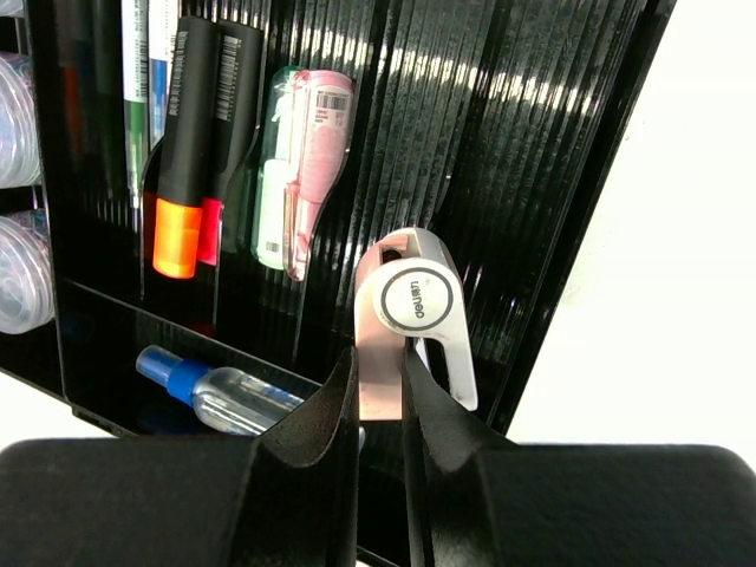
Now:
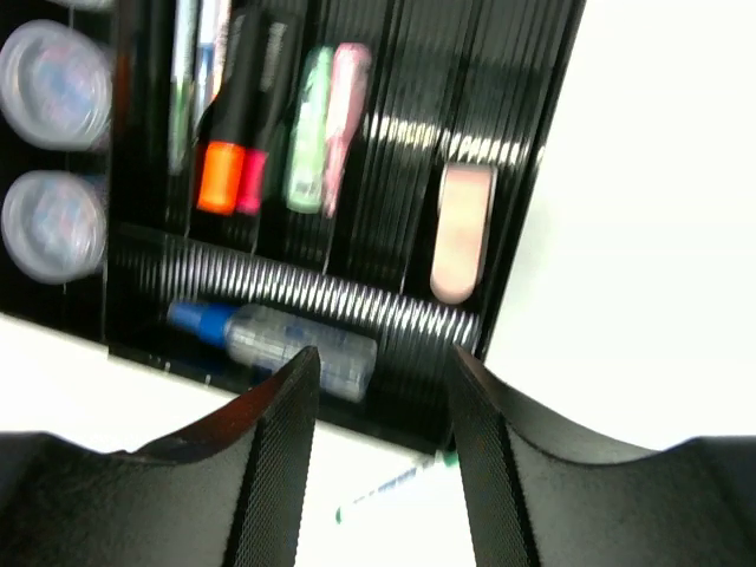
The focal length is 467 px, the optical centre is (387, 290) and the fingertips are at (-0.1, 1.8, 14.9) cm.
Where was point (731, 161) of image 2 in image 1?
out of view
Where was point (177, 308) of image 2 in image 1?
[145, 362]
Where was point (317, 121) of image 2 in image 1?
[283, 166]
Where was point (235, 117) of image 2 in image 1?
[185, 162]
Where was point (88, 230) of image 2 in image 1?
[38, 282]
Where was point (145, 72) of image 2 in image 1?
[94, 89]
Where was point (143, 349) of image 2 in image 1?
[106, 415]
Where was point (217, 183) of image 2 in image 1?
[169, 244]
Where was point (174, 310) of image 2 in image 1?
[141, 362]
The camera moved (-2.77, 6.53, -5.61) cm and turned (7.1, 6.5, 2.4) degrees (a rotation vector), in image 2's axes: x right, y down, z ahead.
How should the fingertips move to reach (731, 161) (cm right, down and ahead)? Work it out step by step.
Match in image 1: out of view, so can't triangulate
Depth ≈ 22.7 cm
Right of the camera ≈ 17.0 cm
Down from the camera ≈ -6.4 cm
From the fingertips = (right, down, depth) - fingertips = (17.0, -6.4, 22.7) - (-0.1, 1.8, 14.9) = (17.1, -8.2, 7.8) cm
Between the fingers? no
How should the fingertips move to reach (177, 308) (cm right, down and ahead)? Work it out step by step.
Match in image 1: (145, 362)
Lens distortion: small
With the camera's turn undone = (145, 362) rotated by (-7.1, -6.5, -2.4) degrees = (69, 443)
Shift in y = 443 - 308 = 135 px
Pixels from centre = 443 - 290 = 153 px
Depth = (focal length * move down - pixels from centre * move ahead) / shift = (467 * 6.53 - 153 * (-5.61)) / 135 = (3049.51 - (-858.33)) / 135 = 3907.84 / 135 = 28.9 cm
Right of the camera = (x - centre x) * depth / focal length = (177 - 387) * 28.9 / 467 = -13.0 cm
Down from the camera = (y - centre y) * depth / focal length = (308 - 290) * 28.9 / 467 = 1.1 cm
From the fingertips = (right, down, depth) - fingertips = (-13.0, 1.1, 28.9) - (-0.1, 1.8, 14.9) = (-12.9, -0.7, 14.0) cm
Between the fingers? no
